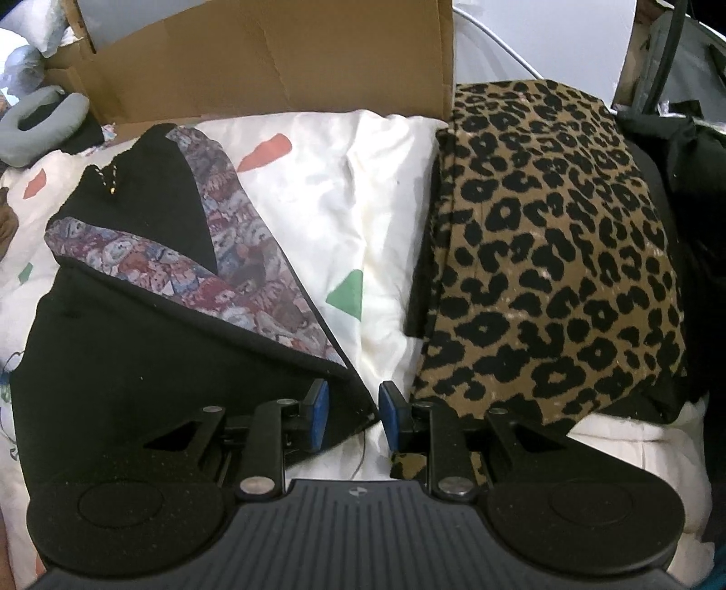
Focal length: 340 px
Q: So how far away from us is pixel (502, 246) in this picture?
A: Roughly 18.8 centimeters
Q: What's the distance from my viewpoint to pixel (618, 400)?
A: Roughly 16.1 centimeters
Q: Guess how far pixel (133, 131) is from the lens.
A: Roughly 54.8 centimeters
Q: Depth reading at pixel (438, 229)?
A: Roughly 19.9 centimeters
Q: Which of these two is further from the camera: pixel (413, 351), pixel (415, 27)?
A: Pixel (415, 27)
